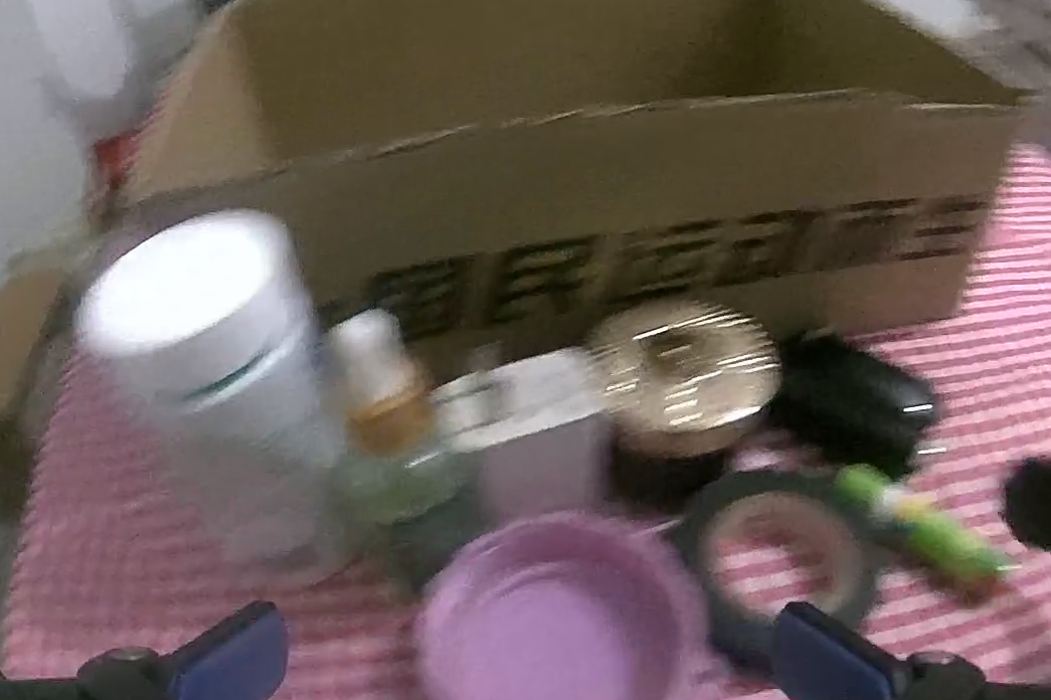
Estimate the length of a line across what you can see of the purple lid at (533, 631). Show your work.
Physical size ≈ 7.1 cm
Edge pixels: (430, 594), (686, 686)
Apparent size = √((686 - 430)² + (686 - 594)²) = 272 px
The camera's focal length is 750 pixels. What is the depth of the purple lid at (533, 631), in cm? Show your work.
Distance from the camera = focal length · physical size / apparent size = 750 · 7.1 / 272 = 19.6 cm
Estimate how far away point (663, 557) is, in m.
0.202
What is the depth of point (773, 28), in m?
0.370
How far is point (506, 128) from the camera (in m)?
0.186
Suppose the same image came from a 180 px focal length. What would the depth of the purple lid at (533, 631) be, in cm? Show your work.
Distance from the camera = focal length · physical size / apparent size = 180 · 7.1 / 272 = 4.7 cm
